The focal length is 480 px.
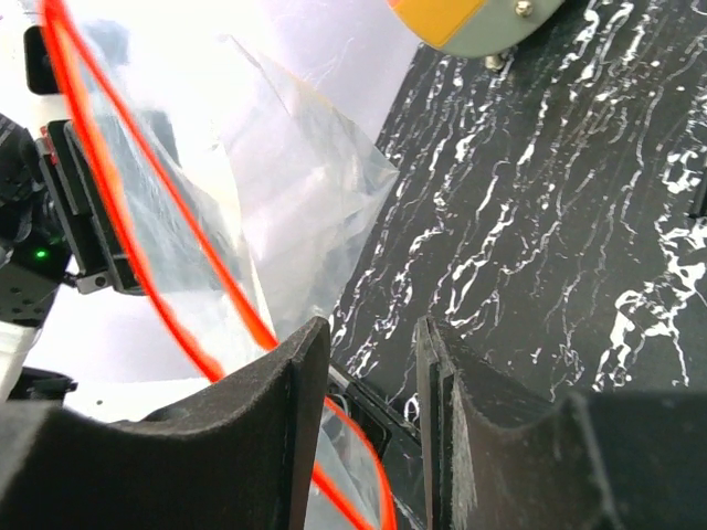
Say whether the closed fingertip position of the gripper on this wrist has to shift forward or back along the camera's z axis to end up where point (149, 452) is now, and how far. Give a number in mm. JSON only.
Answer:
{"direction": "back", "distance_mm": 103}

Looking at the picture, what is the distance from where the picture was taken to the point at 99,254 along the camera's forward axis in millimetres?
294

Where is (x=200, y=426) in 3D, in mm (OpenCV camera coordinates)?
(-20, 21, 63)

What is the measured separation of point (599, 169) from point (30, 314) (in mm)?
520

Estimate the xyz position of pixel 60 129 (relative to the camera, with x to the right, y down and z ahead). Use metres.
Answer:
(-0.157, -0.073, 0.273)

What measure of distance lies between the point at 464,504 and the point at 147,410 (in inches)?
21.12

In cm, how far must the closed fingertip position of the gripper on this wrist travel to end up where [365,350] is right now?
53.4

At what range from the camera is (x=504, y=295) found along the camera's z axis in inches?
19.71

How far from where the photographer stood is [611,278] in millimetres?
405

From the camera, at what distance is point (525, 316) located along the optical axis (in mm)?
468

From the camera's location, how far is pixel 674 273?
1.186 ft

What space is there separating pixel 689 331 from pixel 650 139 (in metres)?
0.189

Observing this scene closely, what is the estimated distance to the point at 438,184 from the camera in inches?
26.53

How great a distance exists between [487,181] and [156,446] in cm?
58.9

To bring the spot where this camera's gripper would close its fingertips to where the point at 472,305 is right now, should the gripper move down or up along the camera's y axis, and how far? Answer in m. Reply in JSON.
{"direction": "down", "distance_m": 0.027}

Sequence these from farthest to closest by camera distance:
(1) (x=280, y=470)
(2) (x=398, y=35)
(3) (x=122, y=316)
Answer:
(2) (x=398, y=35), (3) (x=122, y=316), (1) (x=280, y=470)

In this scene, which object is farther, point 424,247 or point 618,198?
point 424,247

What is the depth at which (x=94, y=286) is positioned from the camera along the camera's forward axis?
11.48 inches

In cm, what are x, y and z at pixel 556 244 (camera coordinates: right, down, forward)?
(20.6, -2.1, 46.9)

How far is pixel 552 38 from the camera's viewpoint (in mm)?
585

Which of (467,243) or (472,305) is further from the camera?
(467,243)

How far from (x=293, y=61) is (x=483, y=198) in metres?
0.436

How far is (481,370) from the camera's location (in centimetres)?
9.5

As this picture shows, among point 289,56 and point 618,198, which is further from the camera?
point 289,56

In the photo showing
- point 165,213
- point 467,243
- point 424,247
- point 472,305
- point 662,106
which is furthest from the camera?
point 424,247

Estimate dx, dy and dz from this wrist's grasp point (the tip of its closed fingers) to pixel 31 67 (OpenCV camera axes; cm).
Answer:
(-17.5, -12.3, 11.9)

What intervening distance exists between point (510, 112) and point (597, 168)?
0.178m
